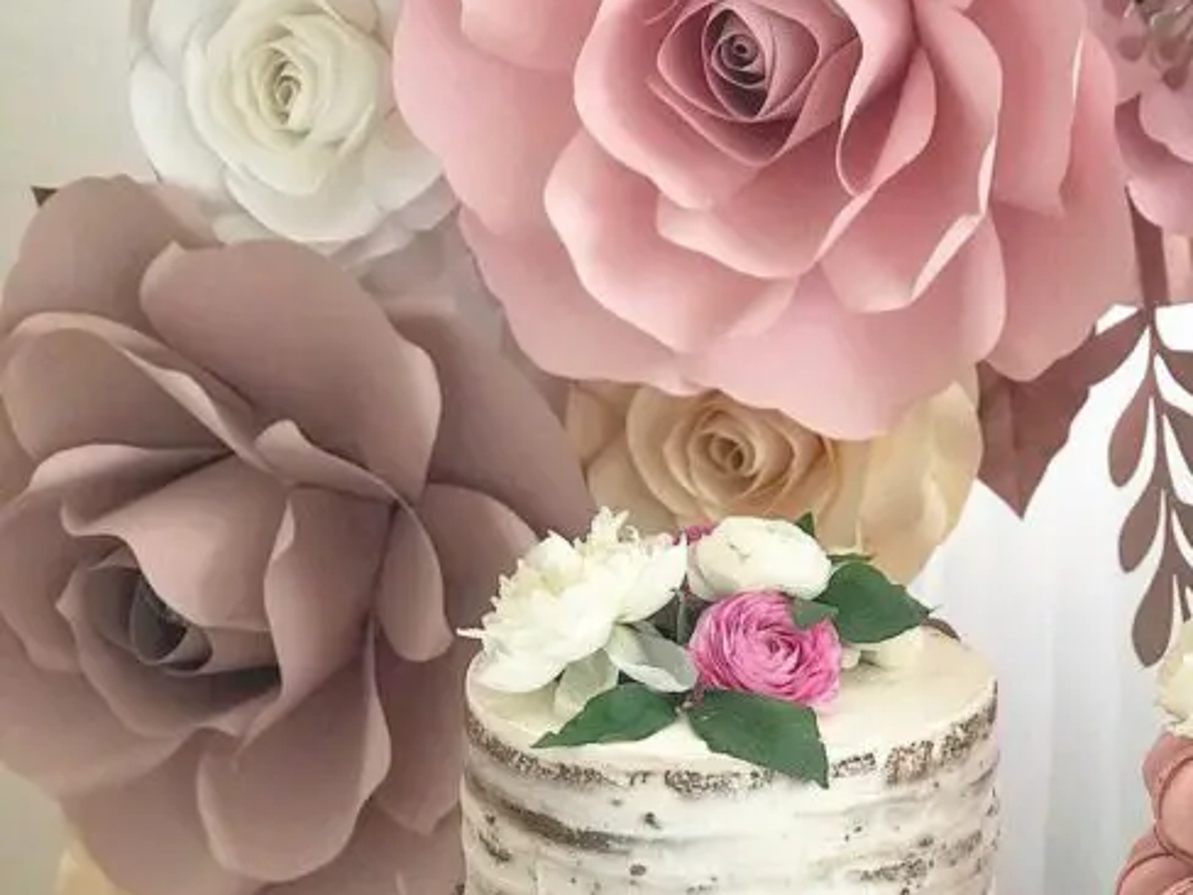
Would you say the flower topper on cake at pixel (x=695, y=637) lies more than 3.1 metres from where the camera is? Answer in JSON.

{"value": false}

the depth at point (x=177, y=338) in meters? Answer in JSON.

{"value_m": 1.84}

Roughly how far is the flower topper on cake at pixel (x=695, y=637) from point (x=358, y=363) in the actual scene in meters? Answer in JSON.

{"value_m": 0.34}

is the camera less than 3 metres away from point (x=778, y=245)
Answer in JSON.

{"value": true}

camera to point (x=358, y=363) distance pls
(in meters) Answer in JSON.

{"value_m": 1.83}

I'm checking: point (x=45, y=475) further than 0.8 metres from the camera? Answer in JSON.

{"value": true}

